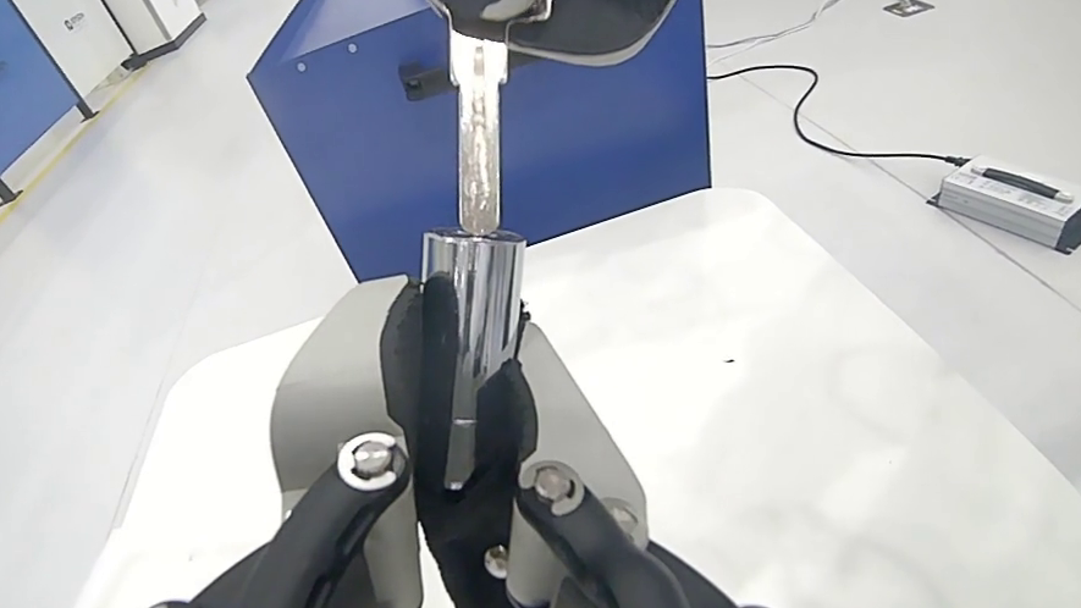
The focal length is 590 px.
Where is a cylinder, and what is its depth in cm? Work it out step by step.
Location: (470, 271)
Opposite edges: (473, 235), (473, 460)
Apparent size = 460 - 235 = 225 px
Physical size ≈ 4.4 cm
Depth = focal length · physical size / apparent size = 590 · 4.4 / 225 = 11.5 cm
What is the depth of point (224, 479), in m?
0.47
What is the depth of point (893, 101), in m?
1.62
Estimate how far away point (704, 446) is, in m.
0.36
